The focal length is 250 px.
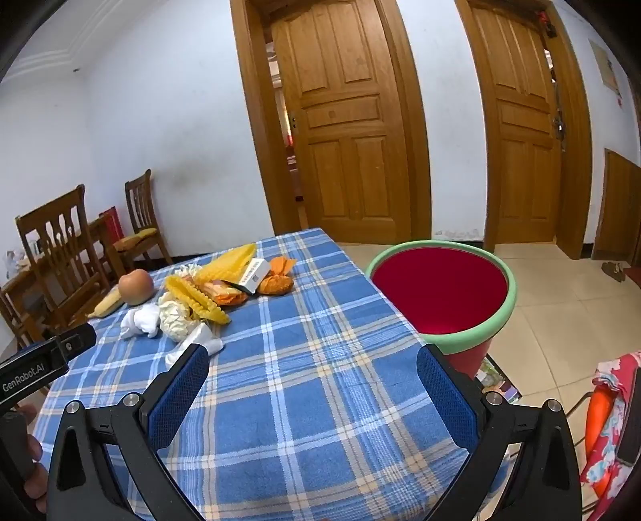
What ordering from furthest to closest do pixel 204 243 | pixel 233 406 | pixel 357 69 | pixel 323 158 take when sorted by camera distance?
pixel 204 243, pixel 323 158, pixel 357 69, pixel 233 406

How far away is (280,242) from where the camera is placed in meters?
0.53

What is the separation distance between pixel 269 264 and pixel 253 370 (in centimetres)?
16.3

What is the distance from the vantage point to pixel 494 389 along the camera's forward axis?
380 millimetres

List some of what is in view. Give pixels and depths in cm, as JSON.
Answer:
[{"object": "bin", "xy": [501, 317], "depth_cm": 24.1}]

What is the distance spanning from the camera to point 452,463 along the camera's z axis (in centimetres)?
11.5

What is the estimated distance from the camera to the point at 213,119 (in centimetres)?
126.6

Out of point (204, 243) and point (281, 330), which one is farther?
point (204, 243)

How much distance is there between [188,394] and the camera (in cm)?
8.4

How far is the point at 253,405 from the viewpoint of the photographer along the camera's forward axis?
0.632ft

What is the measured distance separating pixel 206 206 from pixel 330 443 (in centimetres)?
176.9

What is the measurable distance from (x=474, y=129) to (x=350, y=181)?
2.955ft

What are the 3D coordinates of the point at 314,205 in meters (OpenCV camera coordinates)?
(-0.006, -0.510, 1.806)

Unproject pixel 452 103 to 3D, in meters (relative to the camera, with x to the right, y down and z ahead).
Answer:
(0.722, -0.900, 0.922)

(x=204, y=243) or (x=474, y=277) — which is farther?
(x=204, y=243)

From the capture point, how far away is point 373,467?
0.427 feet

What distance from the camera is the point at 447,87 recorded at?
0.88 meters

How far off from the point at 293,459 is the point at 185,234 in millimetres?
1987
